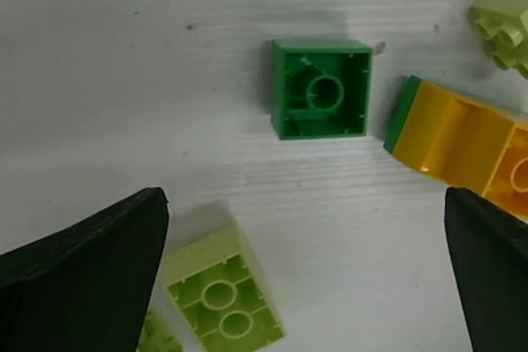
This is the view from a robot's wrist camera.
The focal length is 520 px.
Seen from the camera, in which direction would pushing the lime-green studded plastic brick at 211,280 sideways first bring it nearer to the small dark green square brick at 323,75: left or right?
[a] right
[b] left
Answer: a
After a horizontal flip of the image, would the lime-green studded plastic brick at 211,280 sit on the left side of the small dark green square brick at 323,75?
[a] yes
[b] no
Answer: b
